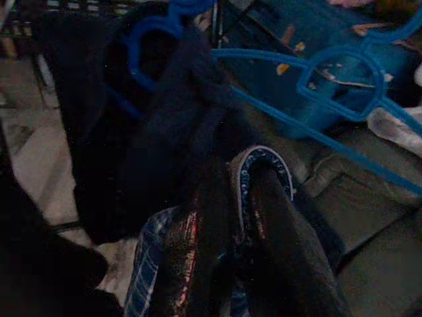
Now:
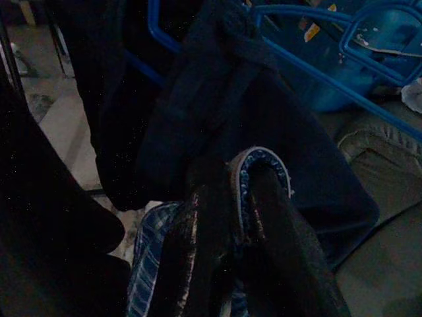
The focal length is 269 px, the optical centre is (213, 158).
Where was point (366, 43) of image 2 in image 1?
[332, 77]
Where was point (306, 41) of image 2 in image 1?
[280, 73]
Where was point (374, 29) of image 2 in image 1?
[338, 65]
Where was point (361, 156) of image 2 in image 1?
[337, 179]
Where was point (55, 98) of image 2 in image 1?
[34, 128]
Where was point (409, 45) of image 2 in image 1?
[370, 78]
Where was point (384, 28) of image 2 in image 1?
[345, 64]
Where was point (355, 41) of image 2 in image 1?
[322, 75]
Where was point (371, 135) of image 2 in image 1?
[343, 159]
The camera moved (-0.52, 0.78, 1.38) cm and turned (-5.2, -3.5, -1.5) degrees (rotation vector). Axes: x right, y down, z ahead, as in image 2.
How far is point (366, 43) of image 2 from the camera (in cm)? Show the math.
In image 1: (332, 77)
Lens distortion: small
With the camera's turn undone = (332, 77) rotated by (5.2, 3.5, 1.5) degrees = (359, 50)
Shift in x = 359 − 366 = -7 px, too small to triangulate
Depth ≈ 50.8 cm
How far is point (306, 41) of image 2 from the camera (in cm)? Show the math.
In image 1: (280, 73)
Lens distortion: small
With the camera's turn undone = (280, 73) rotated by (5.2, 3.5, 1.5) degrees = (303, 46)
Shift in y = 46 − 41 = 5 px, too small to triangulate
Depth ≈ 62.3 cm
